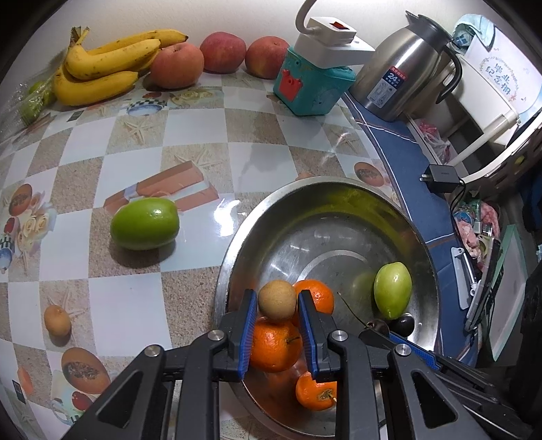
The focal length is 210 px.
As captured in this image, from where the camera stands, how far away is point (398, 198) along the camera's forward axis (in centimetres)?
26.0

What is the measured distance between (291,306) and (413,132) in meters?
0.544

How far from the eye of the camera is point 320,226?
0.637 ft

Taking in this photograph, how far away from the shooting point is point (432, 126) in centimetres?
41.2

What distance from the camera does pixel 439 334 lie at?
0.621 feet

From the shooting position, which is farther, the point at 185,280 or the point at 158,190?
the point at 158,190

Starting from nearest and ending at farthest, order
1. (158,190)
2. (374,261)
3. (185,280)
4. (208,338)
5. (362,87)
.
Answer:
(208,338) → (185,280) → (158,190) → (374,261) → (362,87)

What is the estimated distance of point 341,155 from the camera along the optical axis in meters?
0.253

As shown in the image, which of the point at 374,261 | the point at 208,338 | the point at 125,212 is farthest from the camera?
the point at 374,261

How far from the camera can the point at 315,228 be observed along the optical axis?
0.629ft

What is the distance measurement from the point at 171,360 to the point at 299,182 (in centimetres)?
14.9

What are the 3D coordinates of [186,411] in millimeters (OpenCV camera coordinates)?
(-24, 52, 36)

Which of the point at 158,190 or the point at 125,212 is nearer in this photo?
the point at 125,212

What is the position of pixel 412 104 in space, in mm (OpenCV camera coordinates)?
(369, -319, 406)

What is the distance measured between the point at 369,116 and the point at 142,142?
382mm

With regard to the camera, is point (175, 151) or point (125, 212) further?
point (175, 151)

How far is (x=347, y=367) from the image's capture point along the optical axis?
5.5 cm

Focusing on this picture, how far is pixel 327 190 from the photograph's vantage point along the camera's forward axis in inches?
7.20

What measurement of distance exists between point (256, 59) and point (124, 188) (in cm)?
26.4

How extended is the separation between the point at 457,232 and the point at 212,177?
0.432m

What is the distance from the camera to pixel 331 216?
0.199 m

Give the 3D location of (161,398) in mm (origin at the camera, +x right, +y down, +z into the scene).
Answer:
(-38, 59, 44)

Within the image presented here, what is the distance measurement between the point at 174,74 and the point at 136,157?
0.123 meters
